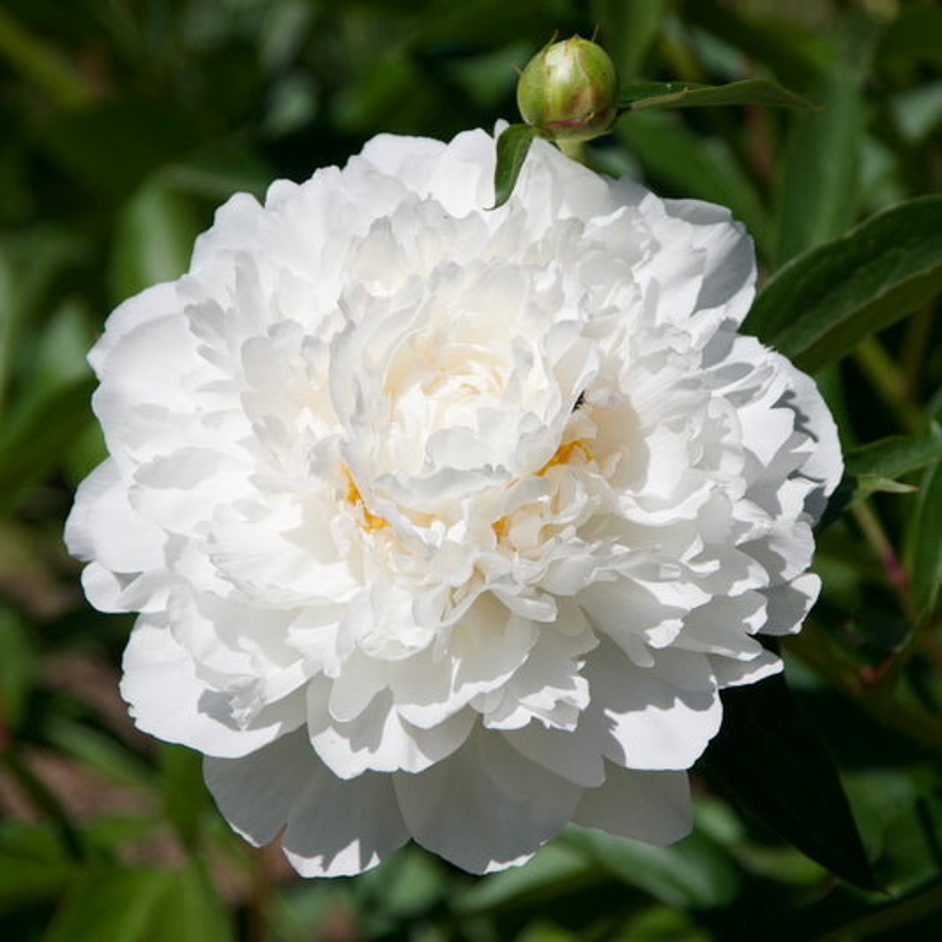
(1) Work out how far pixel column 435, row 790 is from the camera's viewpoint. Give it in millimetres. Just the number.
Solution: 374
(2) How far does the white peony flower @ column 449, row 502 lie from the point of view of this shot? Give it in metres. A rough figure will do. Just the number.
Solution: 0.36
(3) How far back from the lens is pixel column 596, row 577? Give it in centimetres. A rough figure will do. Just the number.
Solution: 35
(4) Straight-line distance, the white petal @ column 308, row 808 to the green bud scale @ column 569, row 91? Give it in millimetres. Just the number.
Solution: 158
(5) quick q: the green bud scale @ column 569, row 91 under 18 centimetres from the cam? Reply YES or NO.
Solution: NO
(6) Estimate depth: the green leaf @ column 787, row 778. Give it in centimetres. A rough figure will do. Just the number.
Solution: 38
